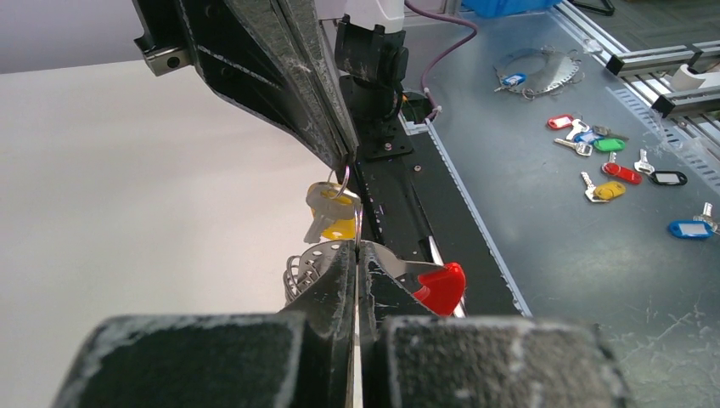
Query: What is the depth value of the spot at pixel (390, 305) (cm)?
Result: About 8.4 cm.
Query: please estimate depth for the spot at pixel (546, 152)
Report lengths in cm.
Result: About 52.9 cm.
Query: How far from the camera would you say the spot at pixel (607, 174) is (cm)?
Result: About 50.4 cm.
